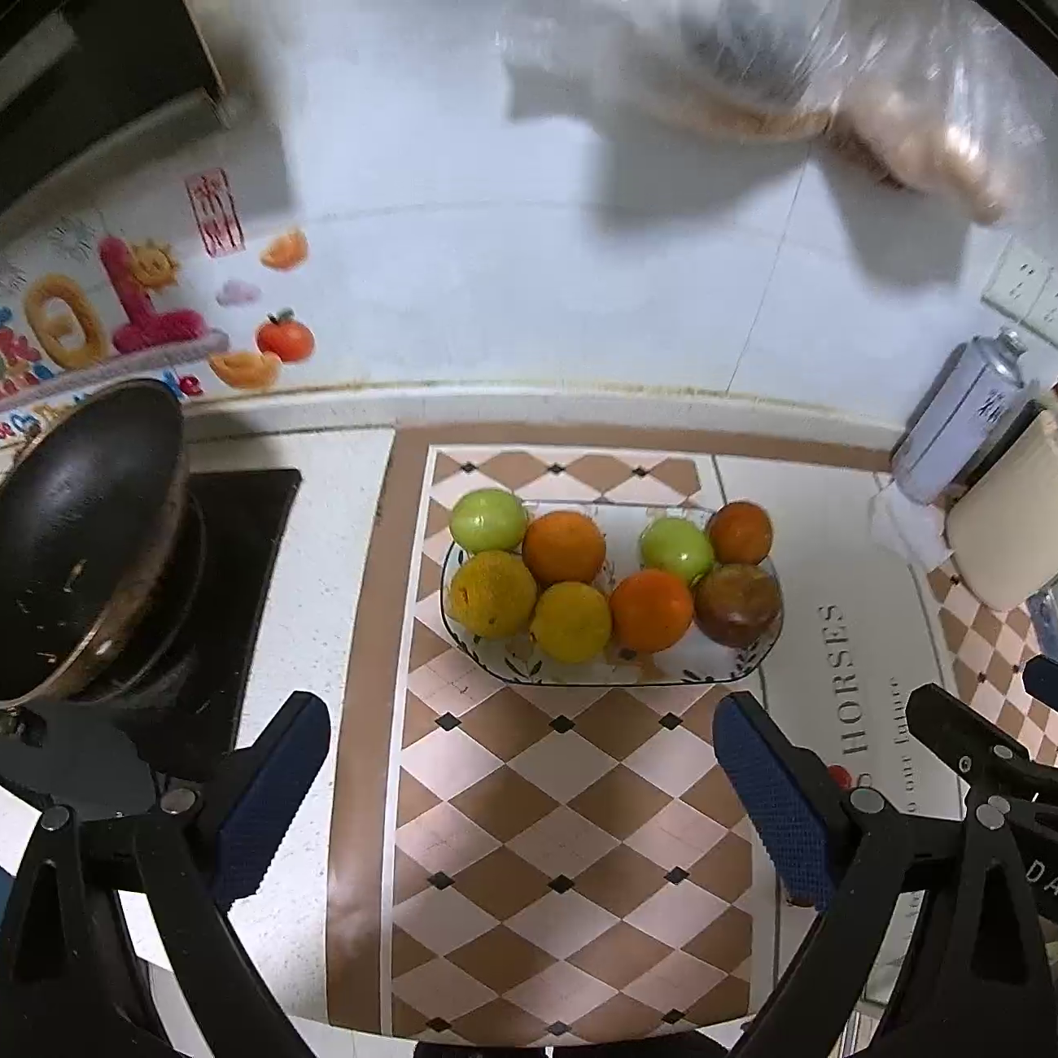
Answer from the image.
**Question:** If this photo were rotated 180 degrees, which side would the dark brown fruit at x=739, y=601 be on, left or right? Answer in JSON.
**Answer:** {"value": "left"}

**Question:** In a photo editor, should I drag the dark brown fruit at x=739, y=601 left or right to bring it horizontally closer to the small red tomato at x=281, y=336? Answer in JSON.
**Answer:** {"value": "left"}

